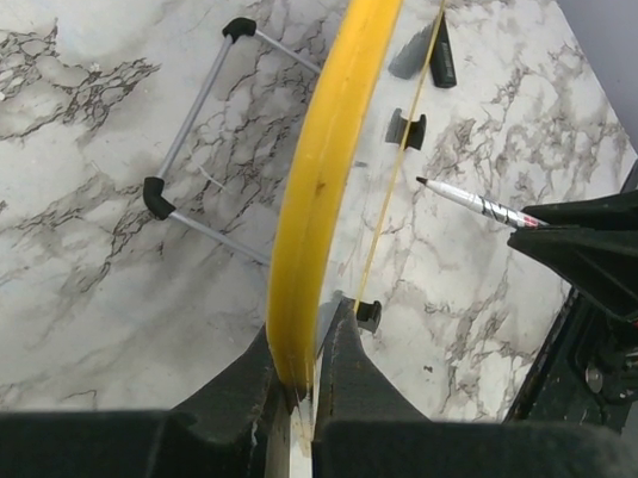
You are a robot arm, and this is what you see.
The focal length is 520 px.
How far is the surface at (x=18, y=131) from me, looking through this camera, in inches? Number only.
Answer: 10.6
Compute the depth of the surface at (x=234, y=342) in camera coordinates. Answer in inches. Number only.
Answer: 12.0
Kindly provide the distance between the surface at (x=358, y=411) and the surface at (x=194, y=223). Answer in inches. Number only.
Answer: 9.9
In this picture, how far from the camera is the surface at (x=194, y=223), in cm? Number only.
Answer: 31.1
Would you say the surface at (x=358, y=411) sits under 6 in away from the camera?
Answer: yes
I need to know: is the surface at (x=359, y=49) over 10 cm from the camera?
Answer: no
